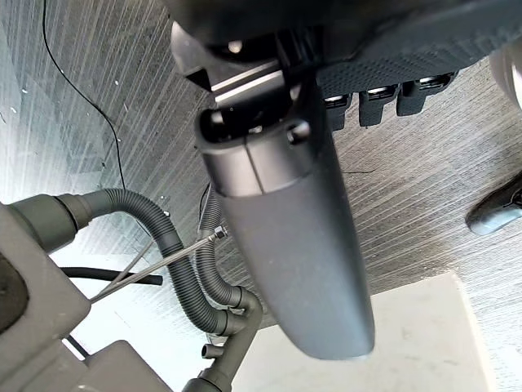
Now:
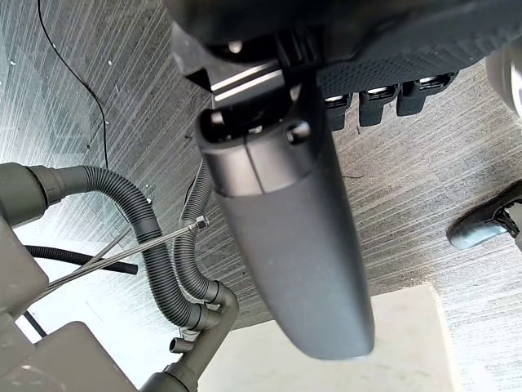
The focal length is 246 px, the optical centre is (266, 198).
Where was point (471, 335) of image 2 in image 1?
[498, 319]
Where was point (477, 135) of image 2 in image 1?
[488, 119]
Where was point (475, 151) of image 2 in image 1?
[488, 135]
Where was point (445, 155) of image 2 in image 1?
[457, 142]
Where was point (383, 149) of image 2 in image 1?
[393, 142]
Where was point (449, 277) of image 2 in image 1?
[472, 263]
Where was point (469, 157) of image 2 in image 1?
[482, 142]
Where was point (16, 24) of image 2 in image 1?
[23, 54]
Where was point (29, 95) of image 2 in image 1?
[43, 120]
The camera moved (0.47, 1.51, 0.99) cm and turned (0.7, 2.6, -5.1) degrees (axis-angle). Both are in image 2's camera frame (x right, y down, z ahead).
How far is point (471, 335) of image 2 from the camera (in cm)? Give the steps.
In image 1: (498, 319)
Lens distortion: small
With the camera's turn undone = (498, 319) rotated by (-0.7, -2.6, 5.1) degrees = (468, 337)
Disparity in x = 468 - 471 = -3 px, too small to triangulate
Depth by eye ≈ 64.9 cm
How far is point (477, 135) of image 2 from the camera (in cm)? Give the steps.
In image 1: (488, 119)
Lens distortion: small
With the camera's turn undone = (488, 119) rotated by (-0.7, -2.6, 5.1) degrees = (474, 144)
Disparity in y = 144 - 135 = 9 px, too small to triangulate
Depth by eye ≈ 47.7 cm
